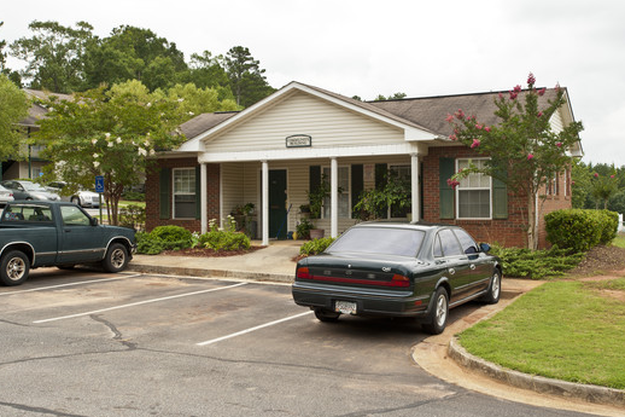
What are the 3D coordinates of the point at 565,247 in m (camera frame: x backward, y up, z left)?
(-16.04, -1.01, -6.61)

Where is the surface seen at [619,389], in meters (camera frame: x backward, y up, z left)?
(-5.51, -1.63, -2.76)

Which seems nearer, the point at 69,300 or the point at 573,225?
the point at 69,300

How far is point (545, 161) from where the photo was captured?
1410 centimetres

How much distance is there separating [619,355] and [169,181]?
17104 mm

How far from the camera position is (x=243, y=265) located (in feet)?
50.9

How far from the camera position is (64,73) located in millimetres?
79918

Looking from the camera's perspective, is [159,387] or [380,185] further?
[380,185]

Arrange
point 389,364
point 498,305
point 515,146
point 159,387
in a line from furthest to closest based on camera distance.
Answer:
point 515,146 > point 498,305 > point 389,364 > point 159,387

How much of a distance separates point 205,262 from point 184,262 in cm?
57

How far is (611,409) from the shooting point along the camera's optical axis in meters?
5.42

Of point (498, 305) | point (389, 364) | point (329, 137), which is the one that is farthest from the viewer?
point (329, 137)

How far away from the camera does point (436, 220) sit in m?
17.2

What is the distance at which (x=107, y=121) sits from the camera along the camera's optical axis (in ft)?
61.9

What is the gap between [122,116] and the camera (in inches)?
736

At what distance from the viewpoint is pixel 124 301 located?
11.0 metres

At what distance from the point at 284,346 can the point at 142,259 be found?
33.1 ft

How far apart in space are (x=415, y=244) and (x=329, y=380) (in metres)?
3.03

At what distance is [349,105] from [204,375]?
1203 centimetres

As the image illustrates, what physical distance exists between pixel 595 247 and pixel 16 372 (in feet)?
53.0

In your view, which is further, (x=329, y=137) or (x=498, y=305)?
(x=329, y=137)

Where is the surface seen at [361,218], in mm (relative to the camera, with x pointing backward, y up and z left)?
(-19516, -302, -1544)

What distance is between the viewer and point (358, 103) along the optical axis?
1764 centimetres
